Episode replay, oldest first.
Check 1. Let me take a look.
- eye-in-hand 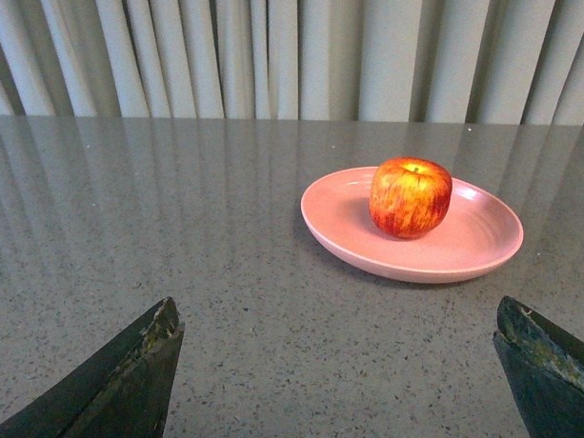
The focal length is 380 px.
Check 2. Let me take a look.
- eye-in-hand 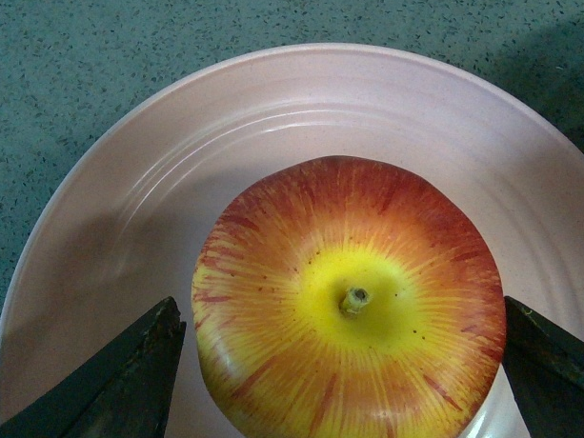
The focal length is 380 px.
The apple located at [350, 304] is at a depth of 7 cm.
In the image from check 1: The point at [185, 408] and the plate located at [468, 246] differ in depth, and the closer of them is the point at [185, 408].
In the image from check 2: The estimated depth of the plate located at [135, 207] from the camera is 14 cm.
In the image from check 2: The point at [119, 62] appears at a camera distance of 18 cm.
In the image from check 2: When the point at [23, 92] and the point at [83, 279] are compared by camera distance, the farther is the point at [23, 92].
